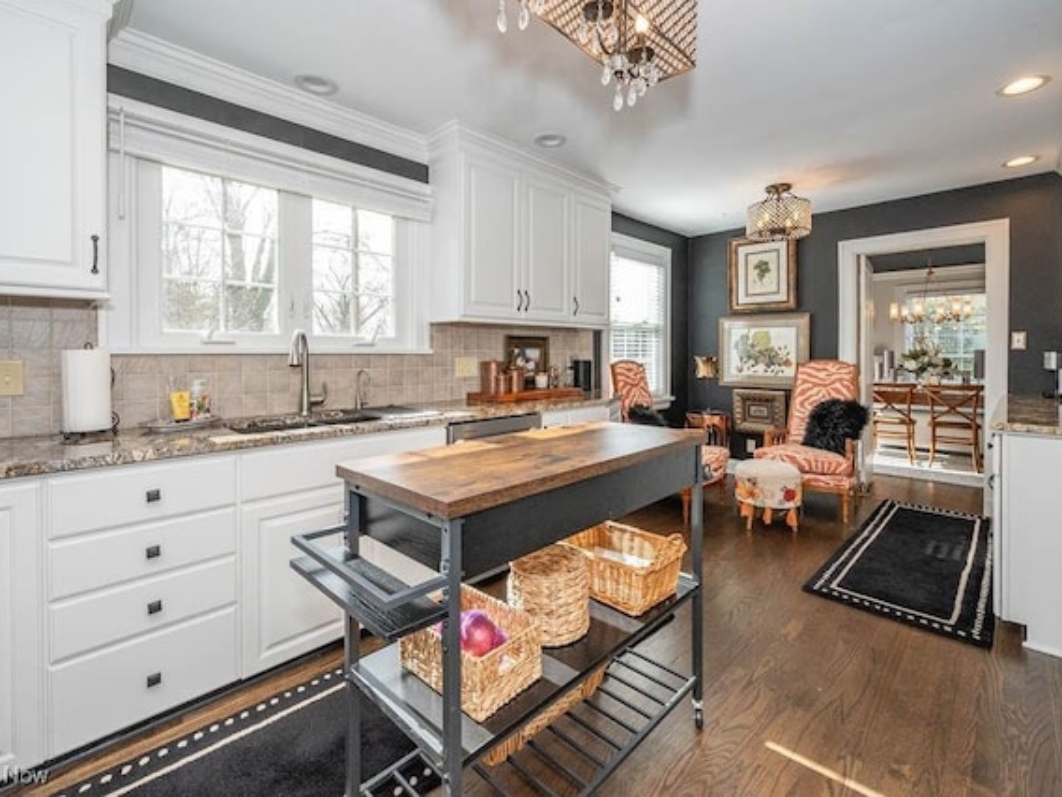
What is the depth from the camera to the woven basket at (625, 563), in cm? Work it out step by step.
Opposite edges: (563, 543), (686, 543)
Physical span across the line of sight ≈ 38.3 cm
Span in pixels = 686 - 563 = 123 px
Focal length ≈ 560 px
Depth = focal length × physical span / span in pixels = 560 × 38.3 / 123 = 174.4 cm
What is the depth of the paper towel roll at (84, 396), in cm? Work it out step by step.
Opposite edges: (85, 347), (87, 433)
Physical span across the line of sight ≈ 29.9 cm
Span in pixels = √((87 - 85)² + (433 - 347)²) = 86 px
Depth = focal length × physical span / span in pixels = 560 × 29.9 / 86 = 194.7 cm
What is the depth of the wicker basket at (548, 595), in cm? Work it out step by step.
Opposite edges: (553, 544), (553, 648)
Physical span across the line of sight ≈ 28.9 cm
Span in pixels = 648 - 544 = 104 px
Depth = focal length × physical span / span in pixels = 560 × 28.9 / 104 = 155.6 cm
